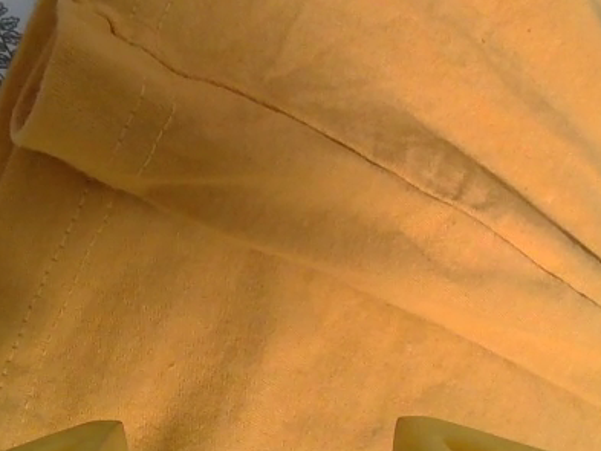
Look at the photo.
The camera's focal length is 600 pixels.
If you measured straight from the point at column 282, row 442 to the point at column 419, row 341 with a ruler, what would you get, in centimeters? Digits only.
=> 5.1
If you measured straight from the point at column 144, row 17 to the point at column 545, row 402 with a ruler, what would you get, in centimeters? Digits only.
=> 17.7
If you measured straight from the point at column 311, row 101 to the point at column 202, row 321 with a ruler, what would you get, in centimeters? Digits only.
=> 5.9
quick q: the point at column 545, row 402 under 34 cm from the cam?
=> yes
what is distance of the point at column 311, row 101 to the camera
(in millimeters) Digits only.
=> 147
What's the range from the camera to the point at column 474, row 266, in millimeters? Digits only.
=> 177
